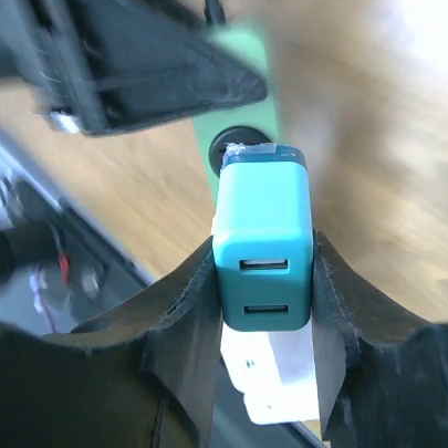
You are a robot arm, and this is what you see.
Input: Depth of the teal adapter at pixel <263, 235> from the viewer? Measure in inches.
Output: 4.3 inches
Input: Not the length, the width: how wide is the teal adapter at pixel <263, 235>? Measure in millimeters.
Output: 25 millimeters
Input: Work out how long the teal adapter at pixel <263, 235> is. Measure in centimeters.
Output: 5.6 centimeters
